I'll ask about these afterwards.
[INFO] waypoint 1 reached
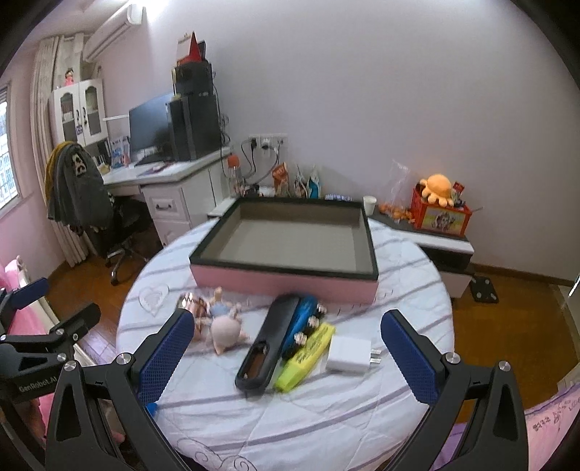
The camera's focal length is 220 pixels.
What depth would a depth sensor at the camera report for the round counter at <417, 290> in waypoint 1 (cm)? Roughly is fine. 31 centimetres from the camera.
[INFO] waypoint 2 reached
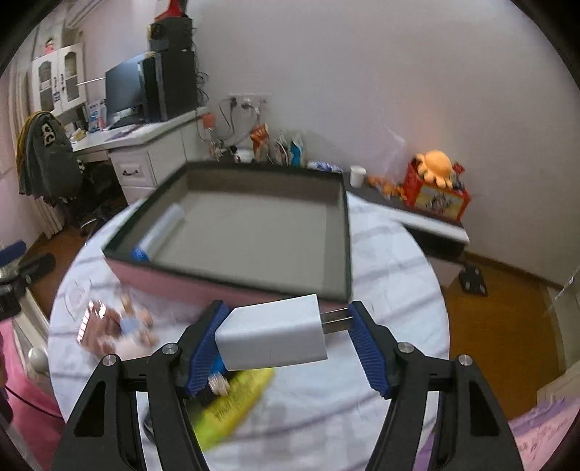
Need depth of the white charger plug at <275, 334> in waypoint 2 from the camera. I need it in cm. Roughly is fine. 9 centimetres from the camera.
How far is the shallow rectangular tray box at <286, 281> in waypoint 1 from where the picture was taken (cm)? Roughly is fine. I'd estimate 31 centimetres.
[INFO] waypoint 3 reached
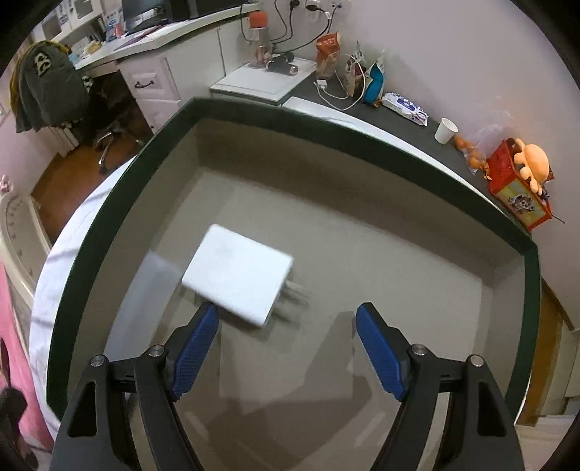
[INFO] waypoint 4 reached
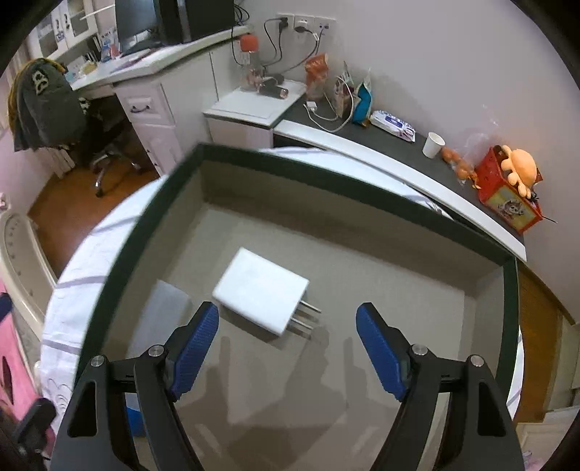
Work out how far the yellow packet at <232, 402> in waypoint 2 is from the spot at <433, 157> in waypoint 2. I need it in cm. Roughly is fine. Straight line: 110 centimetres.
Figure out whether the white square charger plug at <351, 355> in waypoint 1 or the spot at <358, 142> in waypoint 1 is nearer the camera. Looks like the white square charger plug at <351, 355> in waypoint 1.
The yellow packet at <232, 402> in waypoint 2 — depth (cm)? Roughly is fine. The depth is 15 centimetres.
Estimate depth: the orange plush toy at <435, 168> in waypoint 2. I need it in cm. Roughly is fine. Depth: 80 centimetres.
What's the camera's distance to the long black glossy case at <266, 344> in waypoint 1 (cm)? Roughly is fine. The depth is 24 centimetres.
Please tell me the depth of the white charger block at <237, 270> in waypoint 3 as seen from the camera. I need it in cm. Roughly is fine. Maybe 11 centimetres.
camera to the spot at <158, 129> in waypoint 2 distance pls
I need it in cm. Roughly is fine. I'd say 76 centimetres.
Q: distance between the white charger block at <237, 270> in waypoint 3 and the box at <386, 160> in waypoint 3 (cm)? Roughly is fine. Estimated: 10 centimetres.
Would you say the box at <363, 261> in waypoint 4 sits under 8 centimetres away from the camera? nope
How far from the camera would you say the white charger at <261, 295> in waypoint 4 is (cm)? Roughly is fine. The camera is 13 centimetres from the white charger at <261, 295> in waypoint 4.
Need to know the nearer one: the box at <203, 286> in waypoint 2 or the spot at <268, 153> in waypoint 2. The box at <203, 286> in waypoint 2, by the look of it.
